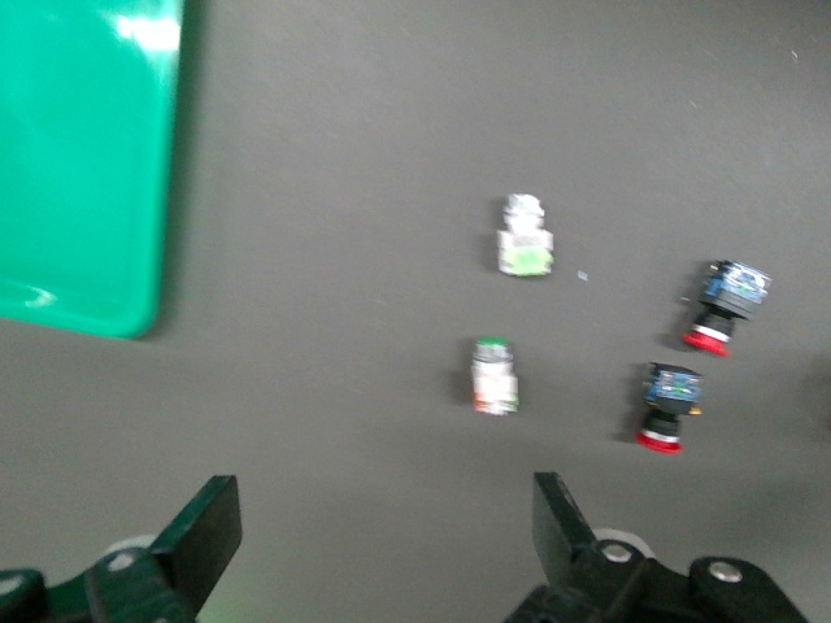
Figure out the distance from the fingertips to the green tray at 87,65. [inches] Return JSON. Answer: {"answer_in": 17}
